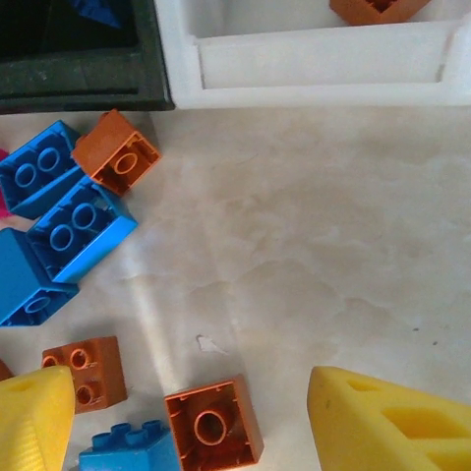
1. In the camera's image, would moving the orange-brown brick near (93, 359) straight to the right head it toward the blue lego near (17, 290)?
No.
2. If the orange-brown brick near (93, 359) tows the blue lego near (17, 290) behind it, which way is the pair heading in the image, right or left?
Right.
